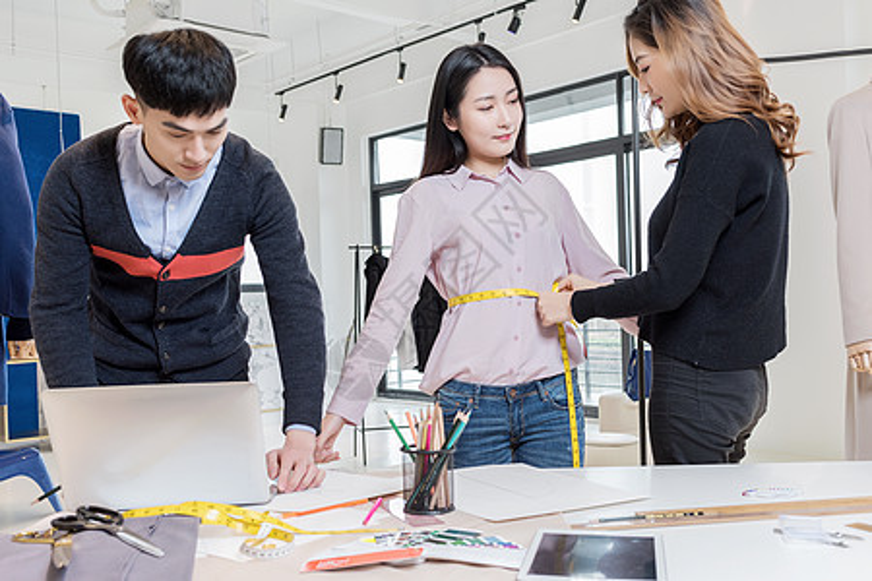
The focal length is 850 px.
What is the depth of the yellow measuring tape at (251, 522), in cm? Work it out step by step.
Opposite edges: (122, 513), (382, 530)
Real span ~ 36.8 cm
Span in the image = sqrt((382 - 122)**2 + (530 - 513)**2) = 261 px
Distance = focal length * real span / span in the image = 850 * 36.8 / 261 = 119.8 cm
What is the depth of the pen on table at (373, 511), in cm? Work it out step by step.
Opposite edges: (382, 498), (362, 525)
Real span ~ 5.0 cm
Span in the image = sqrt((382 - 362)**2 + (525 - 498)**2) = 34 px
Distance = focal length * real span / span in the image = 850 * 5.0 / 34 = 125.0 cm
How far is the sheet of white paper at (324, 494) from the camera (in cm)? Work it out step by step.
Opposite edges: (260, 506), (401, 478)
Real span ~ 24.0 cm
Span in the image = sqrt((401 - 260)**2 + (506 - 478)**2) = 144 px
Distance = focal length * real span / span in the image = 850 * 24.0 / 144 = 141.7 cm
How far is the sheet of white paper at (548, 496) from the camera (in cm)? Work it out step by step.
Opposite edges: (455, 508), (643, 497)
Real span ~ 30.1 cm
Span in the image = sqrt((643 - 455)**2 + (508 - 497)**2) = 188 px
Distance = focal length * real span / span in the image = 850 * 30.1 / 188 = 136.1 cm
